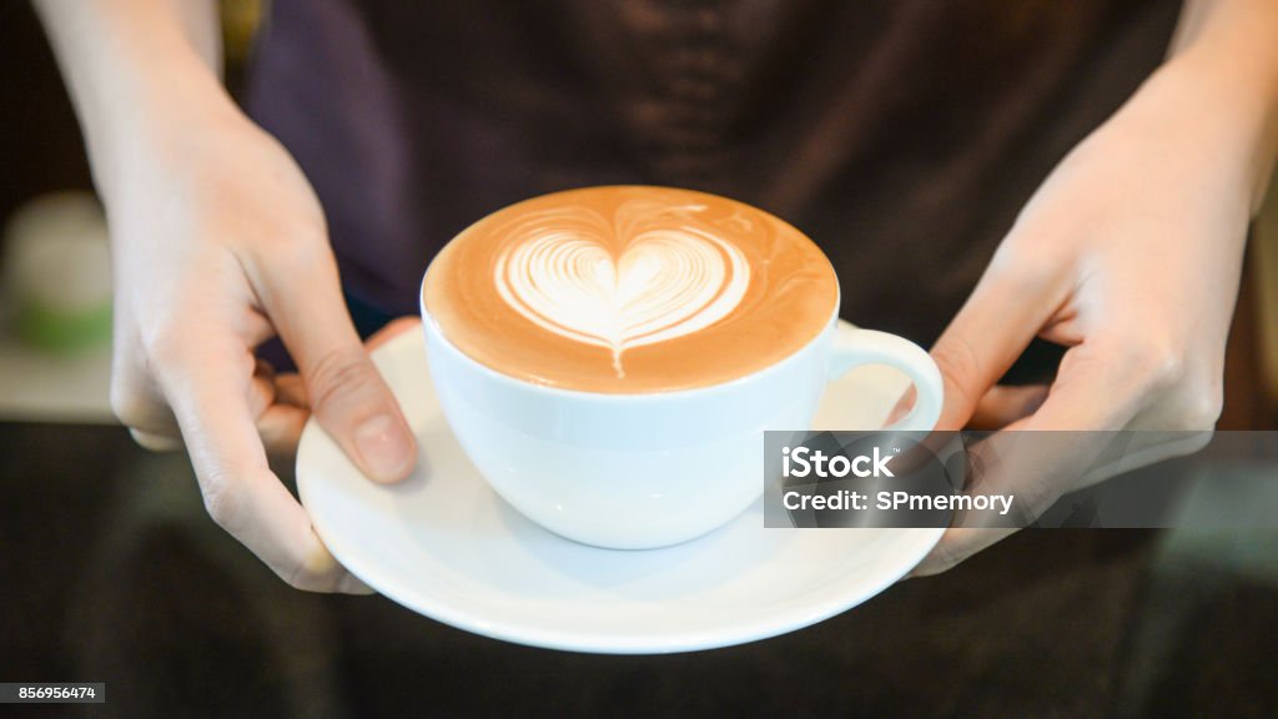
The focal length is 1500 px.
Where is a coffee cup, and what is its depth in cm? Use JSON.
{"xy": [629, 381], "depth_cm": 33.2}
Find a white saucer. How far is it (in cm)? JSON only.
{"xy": [569, 577], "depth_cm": 36.1}
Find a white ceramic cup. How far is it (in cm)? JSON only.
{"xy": [652, 435], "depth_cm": 33.3}
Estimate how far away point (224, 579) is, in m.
0.414
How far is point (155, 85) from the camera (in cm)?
43.8
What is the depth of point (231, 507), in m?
0.359
